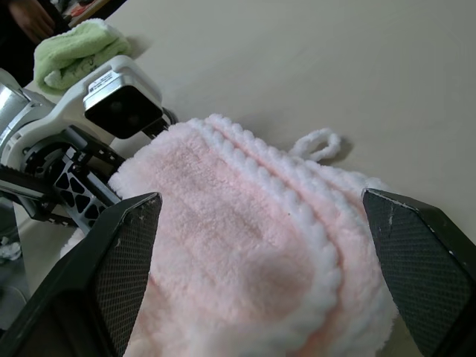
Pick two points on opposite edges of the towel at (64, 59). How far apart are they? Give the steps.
Physical size ≈ 13.9 cm
Endpoints: (34, 78), (116, 29)
Apparent size = √((116 - 34)² + (78 - 29)²) = 96 px
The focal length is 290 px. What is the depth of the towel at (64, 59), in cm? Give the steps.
Distance from the camera = focal length · physical size / apparent size = 290 · 13.9 / 96 = 42.0 cm
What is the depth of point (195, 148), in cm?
17.2
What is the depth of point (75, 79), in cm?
44.5
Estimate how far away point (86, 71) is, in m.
0.449
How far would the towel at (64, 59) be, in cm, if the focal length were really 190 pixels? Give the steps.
Distance from the camera = focal length · physical size / apparent size = 190 · 13.9 / 96 = 27.5 cm
